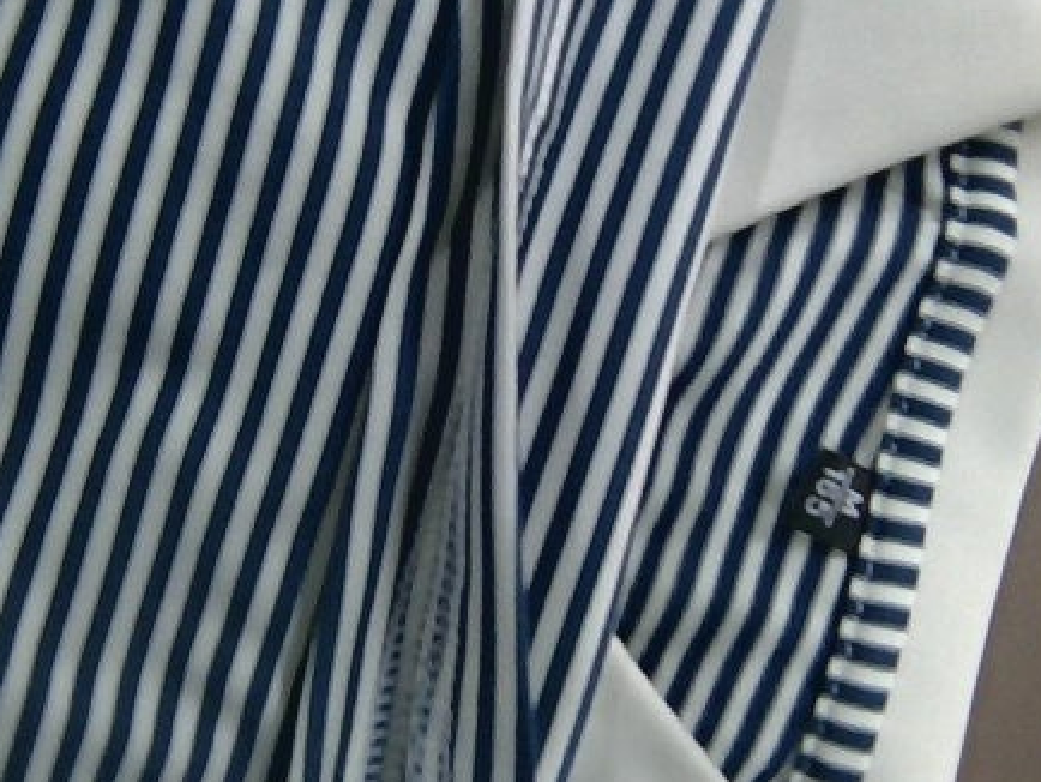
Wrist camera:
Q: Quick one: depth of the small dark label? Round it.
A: 0.18 m.
